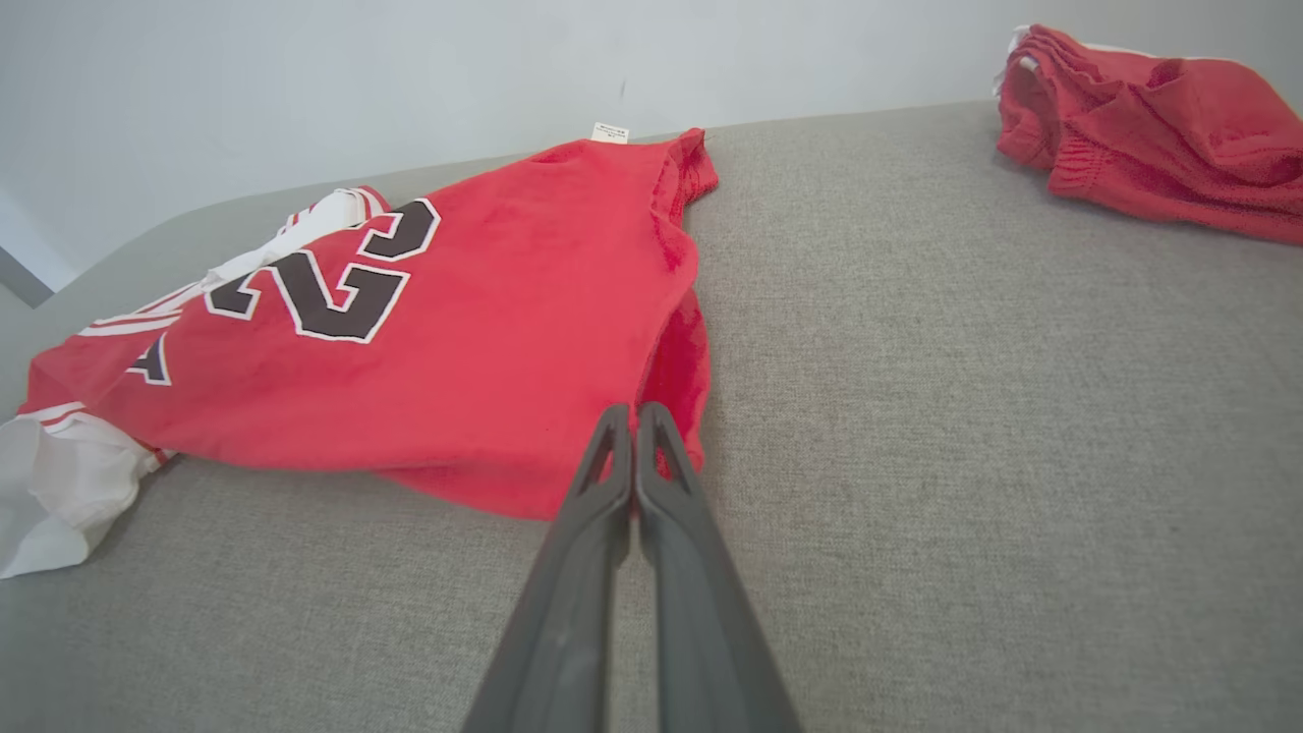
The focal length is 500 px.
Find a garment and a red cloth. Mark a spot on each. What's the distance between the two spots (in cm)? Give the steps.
Garment: pixel (458, 326), depth: about 21.7 cm
Red cloth: pixel (1151, 123), depth: about 20.1 cm
Gap in the image plane: about 31.2 cm
Depth gap = 21.7 - 20.1 = 1.6 cm
Distance = sqrt(gap in the image plane^2 + depth gap^2) = sqrt(31.2^2 + 1.6^2) = 31.2 cm
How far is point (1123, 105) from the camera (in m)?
0.204
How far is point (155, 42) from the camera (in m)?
0.565
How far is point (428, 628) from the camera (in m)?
0.164
